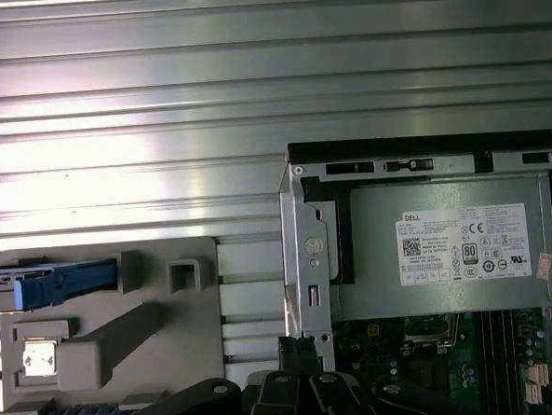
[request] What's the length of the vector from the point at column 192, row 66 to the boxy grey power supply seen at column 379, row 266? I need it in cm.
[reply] about 29 centimeters
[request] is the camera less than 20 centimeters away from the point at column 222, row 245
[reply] no
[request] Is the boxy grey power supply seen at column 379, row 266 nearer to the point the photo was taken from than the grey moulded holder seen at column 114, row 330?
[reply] yes
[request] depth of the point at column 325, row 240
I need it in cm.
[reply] about 20 centimeters
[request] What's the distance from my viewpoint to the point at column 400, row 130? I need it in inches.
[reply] about 15 inches
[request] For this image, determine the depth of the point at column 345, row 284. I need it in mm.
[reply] about 212 millimeters
